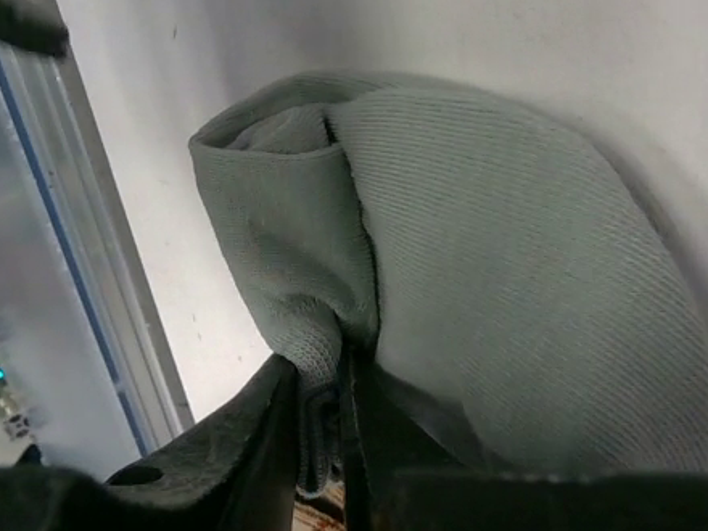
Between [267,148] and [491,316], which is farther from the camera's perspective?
[267,148]

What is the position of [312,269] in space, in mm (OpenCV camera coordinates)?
(-8, 1, 125)

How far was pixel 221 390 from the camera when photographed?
0.778 feet

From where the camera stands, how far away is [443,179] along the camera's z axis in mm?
98

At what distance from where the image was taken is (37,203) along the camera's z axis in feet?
1.02

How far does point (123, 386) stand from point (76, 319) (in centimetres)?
4.9

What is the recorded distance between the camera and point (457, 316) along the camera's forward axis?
0.337 feet

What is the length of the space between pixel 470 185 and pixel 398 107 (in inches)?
0.69

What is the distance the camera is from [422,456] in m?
0.08

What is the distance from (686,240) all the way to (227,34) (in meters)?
0.11

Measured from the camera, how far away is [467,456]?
0.342ft

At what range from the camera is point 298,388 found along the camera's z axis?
0.13 m

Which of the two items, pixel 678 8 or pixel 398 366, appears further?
pixel 398 366

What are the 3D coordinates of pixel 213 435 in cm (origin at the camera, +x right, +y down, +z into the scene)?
(-2.0, 2.4, 9.0)

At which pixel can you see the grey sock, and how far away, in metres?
(525, 284), 0.092 metres

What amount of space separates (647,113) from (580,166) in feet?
0.04

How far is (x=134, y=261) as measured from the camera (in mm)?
255

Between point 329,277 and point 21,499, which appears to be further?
point 329,277
